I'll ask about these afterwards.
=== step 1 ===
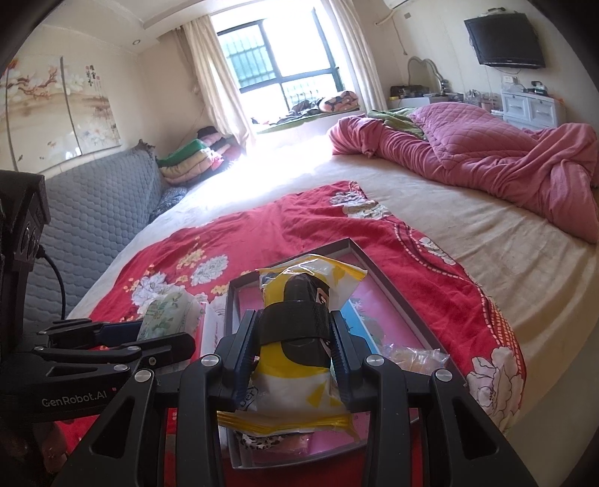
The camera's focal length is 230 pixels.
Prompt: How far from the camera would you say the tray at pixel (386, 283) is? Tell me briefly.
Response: Maybe 29.0 centimetres.

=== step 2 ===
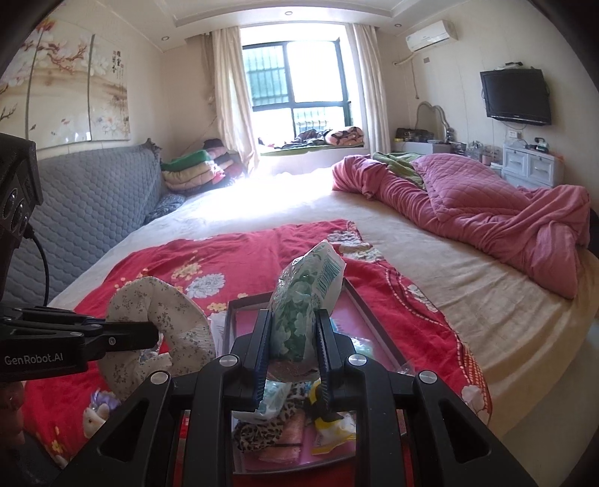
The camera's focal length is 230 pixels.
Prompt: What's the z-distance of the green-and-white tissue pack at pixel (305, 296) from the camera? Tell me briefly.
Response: Somewhere near 11.3 centimetres.

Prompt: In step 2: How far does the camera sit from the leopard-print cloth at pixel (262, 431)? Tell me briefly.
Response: It's 17.5 centimetres away.

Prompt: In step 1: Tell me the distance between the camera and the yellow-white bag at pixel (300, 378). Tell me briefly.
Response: I'd say 8.1 centimetres.

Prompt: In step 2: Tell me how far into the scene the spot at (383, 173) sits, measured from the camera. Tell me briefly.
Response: Maybe 92.9 centimetres.

